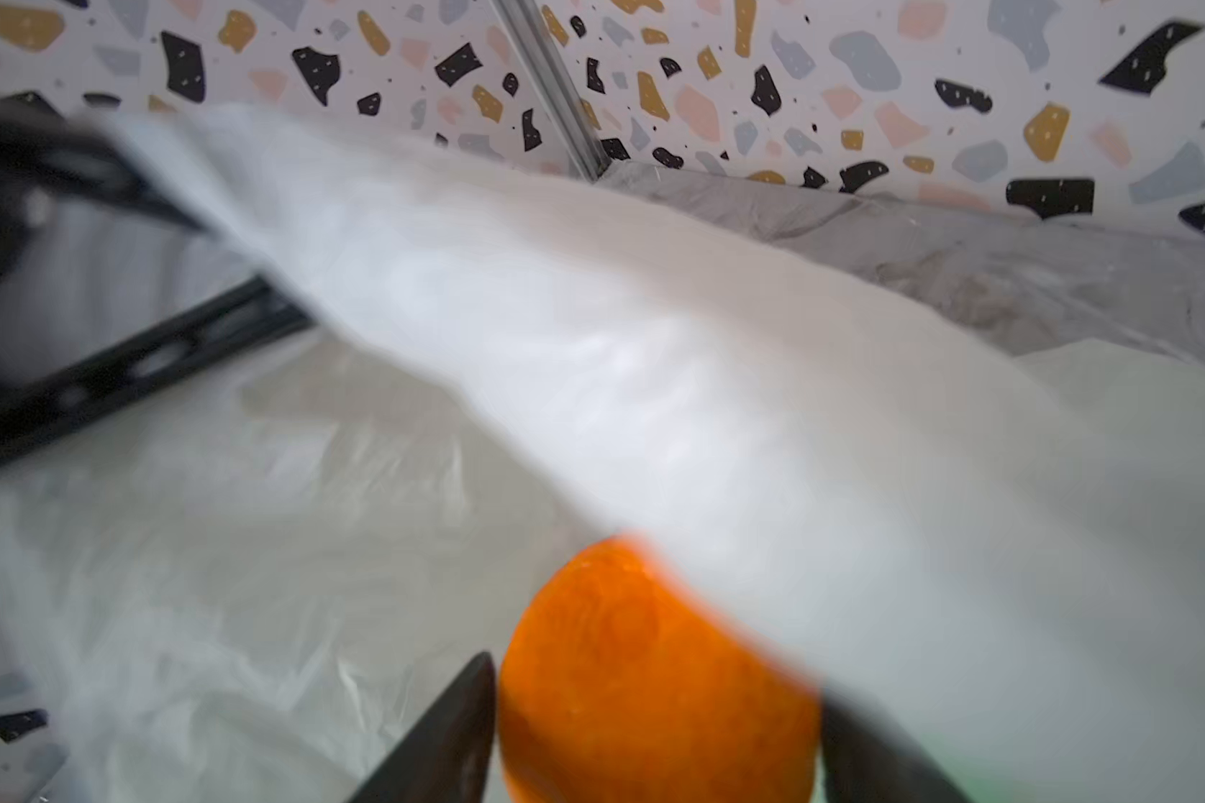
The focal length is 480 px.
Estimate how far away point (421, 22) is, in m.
0.499
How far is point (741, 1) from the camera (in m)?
0.404
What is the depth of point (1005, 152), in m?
0.368
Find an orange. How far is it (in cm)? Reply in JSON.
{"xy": [648, 737], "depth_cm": 7.0}
